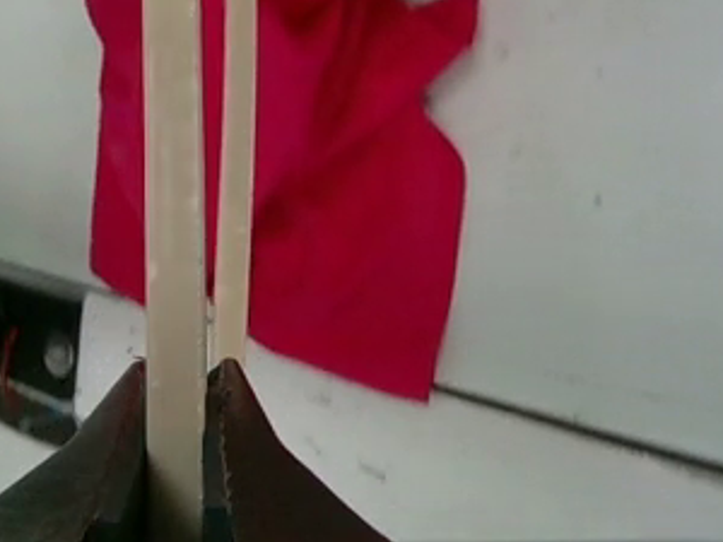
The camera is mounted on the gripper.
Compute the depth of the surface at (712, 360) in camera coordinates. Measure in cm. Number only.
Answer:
40.8
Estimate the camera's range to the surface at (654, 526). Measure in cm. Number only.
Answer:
42.5
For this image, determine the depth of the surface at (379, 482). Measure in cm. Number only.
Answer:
49.8
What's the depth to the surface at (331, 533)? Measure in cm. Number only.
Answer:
8.0
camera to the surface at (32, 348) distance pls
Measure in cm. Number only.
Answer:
65.1
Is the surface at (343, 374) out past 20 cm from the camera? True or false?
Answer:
true
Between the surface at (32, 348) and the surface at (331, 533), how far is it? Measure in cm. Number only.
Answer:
61.7
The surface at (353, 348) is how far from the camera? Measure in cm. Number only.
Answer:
49.3
